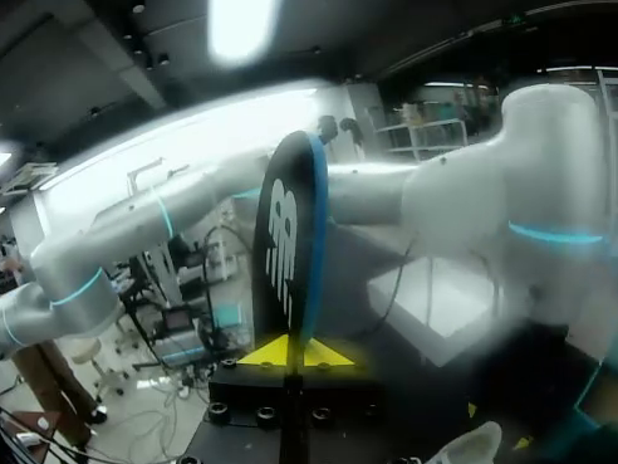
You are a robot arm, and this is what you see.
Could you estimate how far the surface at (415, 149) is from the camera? approximately 4.02 meters
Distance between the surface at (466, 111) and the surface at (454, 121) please approximately 0.24 meters
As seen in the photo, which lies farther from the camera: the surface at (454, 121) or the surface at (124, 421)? the surface at (454, 121)
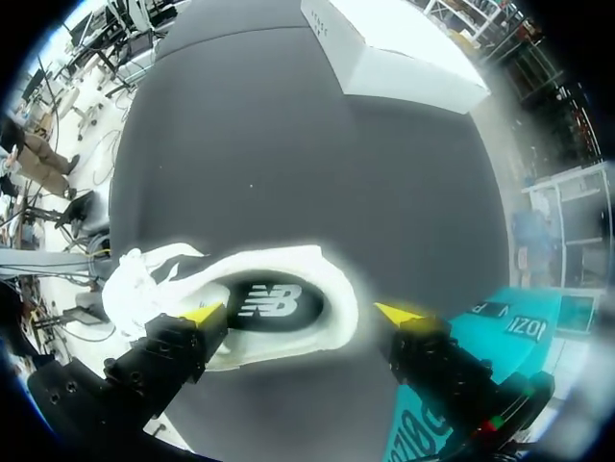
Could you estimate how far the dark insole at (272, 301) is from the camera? approximately 0.16 meters
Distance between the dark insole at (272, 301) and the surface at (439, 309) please approximately 0.24 meters
